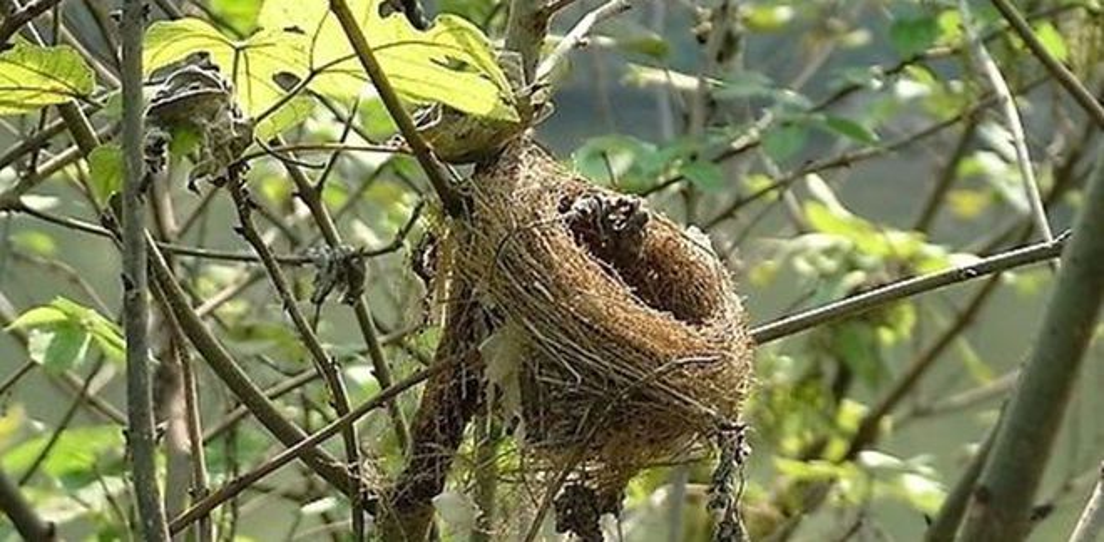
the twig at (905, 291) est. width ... 0.4 centimeters
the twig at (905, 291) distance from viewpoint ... 77.8 centimeters
